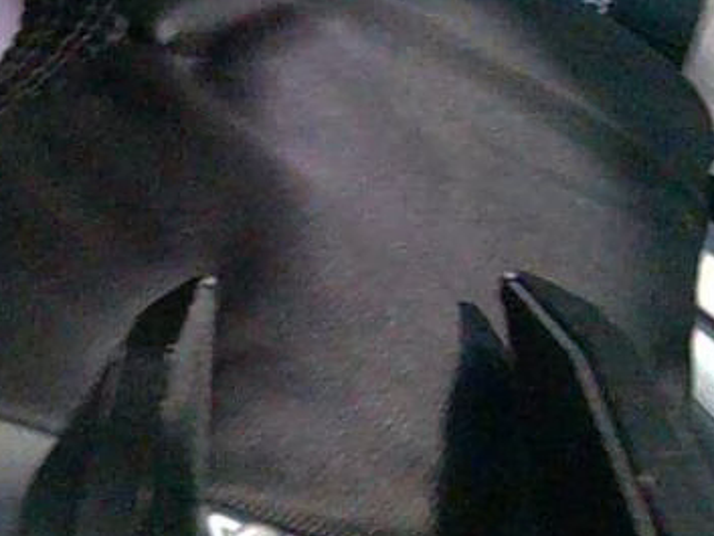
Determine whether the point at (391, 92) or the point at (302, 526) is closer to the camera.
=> point at (302, 526)
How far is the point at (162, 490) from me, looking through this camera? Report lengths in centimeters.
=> 7.8
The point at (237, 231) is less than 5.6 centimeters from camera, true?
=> No.
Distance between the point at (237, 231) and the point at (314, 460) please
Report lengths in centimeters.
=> 3.7
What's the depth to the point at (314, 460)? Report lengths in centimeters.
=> 11.3
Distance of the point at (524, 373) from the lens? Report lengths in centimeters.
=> 10.7
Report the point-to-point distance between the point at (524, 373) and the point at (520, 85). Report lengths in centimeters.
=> 7.9
